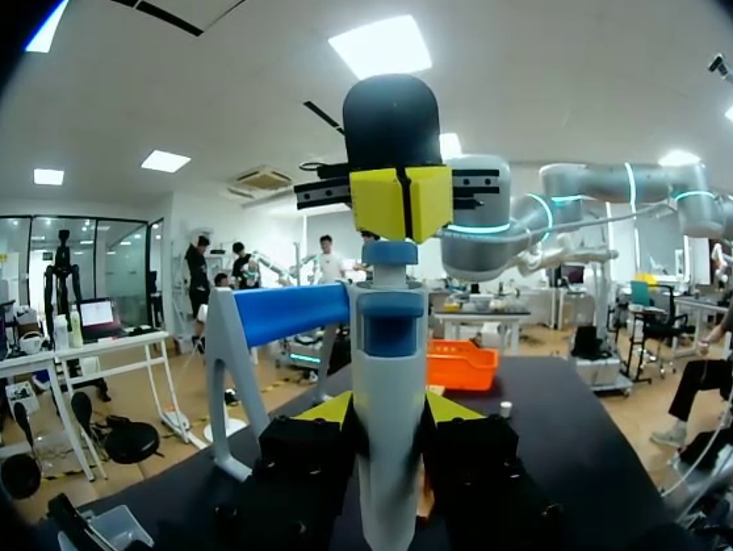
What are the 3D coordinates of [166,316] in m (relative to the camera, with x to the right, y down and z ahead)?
(-3.463, 0.643, 3.862)

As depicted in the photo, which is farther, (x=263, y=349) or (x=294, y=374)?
(x=263, y=349)

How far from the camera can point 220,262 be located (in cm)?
472.2

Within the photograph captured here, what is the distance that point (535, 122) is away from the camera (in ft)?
7.421

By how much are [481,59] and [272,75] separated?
1617mm

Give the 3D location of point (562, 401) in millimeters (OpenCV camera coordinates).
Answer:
(426, 273, 452)

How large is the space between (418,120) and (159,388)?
3155mm

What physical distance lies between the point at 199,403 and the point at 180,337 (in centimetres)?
209.3

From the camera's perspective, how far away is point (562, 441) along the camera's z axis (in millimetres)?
320

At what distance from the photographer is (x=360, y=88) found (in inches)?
6.36

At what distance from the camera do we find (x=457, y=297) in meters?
2.672

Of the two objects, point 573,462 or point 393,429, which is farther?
point 573,462

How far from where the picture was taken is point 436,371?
624mm

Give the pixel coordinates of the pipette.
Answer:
[389,393]

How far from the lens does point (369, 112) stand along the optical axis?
16.2 centimetres

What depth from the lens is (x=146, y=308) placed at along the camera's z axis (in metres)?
4.328

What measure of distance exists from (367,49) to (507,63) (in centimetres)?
107.7

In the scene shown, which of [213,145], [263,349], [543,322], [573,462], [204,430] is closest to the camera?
[573,462]
